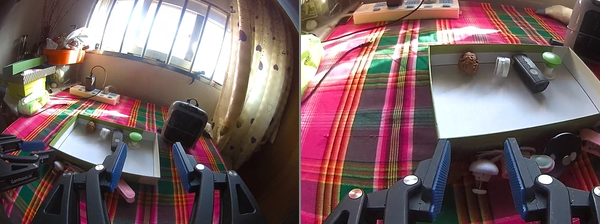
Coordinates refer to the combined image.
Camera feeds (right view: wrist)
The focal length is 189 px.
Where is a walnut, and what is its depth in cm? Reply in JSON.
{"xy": [467, 62], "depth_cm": 23.9}
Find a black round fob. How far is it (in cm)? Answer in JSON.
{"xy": [563, 152], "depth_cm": 17.0}
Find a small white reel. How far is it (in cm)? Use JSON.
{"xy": [502, 66], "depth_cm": 24.9}
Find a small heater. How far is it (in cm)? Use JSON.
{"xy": [595, 30], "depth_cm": 28.5}
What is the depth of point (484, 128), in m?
0.202
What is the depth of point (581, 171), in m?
0.175
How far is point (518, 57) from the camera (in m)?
0.267
